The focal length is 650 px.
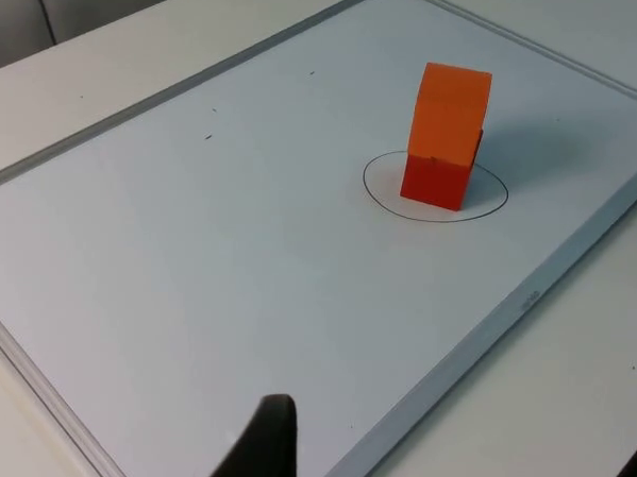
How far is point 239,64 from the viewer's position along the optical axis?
26.80 inches

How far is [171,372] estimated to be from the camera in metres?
0.431

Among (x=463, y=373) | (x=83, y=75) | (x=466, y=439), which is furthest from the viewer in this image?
(x=83, y=75)

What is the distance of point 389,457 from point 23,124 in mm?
452

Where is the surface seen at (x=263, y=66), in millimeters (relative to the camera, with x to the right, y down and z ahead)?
(-57, -177, 678)

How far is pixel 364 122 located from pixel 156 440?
13.65 inches

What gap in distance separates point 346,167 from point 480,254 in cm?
14.2

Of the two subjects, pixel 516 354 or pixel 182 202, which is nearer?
pixel 516 354

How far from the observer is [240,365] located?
1.425 ft

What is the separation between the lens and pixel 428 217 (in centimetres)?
52.9

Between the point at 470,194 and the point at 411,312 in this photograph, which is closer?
the point at 411,312

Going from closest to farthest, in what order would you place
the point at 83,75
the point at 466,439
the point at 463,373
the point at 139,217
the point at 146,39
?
the point at 466,439
the point at 463,373
the point at 139,217
the point at 83,75
the point at 146,39

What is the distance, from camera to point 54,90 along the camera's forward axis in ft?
2.140

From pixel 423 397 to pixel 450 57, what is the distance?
0.404m

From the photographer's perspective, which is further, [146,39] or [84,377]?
[146,39]

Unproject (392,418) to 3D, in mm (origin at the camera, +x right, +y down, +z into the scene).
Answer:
(47, 114, 412)

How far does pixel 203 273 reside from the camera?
0.488m

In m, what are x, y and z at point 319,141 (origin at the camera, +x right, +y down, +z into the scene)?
(0.001, -0.088, 0.594)

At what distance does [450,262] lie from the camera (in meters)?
0.497

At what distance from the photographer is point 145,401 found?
41.7 cm

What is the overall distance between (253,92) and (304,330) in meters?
0.288

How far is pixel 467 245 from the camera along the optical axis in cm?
50.9

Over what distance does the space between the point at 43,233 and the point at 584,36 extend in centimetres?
59.1
